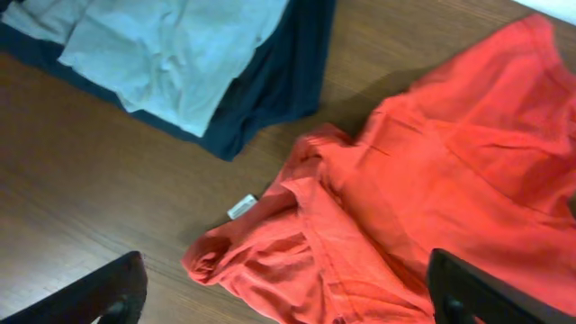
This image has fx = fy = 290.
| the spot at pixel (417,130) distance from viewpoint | 0.297 m. |
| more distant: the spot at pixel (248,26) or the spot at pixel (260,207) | The spot at pixel (260,207). |
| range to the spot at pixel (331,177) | 0.301 m. |
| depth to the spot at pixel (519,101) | 0.297 m. |
